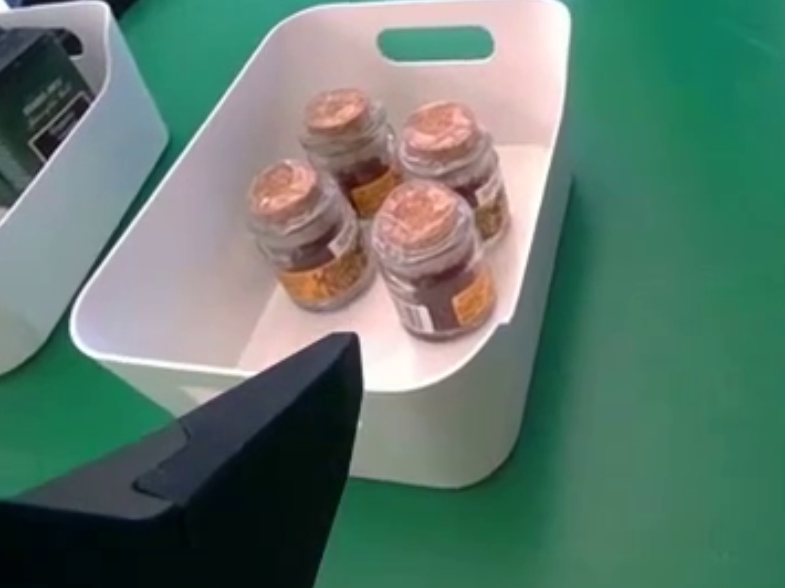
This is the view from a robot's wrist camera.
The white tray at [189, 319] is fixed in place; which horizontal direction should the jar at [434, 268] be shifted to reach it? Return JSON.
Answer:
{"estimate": "left"}
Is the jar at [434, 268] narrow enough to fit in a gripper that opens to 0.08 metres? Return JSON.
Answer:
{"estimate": true}
